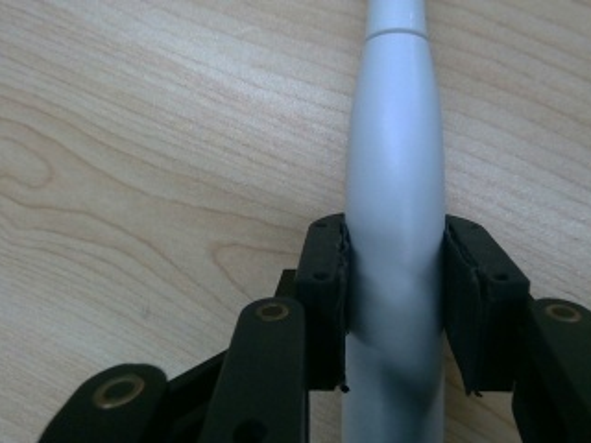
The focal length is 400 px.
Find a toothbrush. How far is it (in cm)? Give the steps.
Location: (394, 213)
Opposite edges: (345, 221), (443, 221)
Size in the image = 443 - 345 = 98 px
True size ≈ 2.1 cm
Depth = focal length · true size / size in the image = 400 · 2.1 / 98 = 8.6 cm
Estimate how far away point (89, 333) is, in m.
0.118
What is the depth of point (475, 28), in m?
0.113
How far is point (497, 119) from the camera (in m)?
0.113
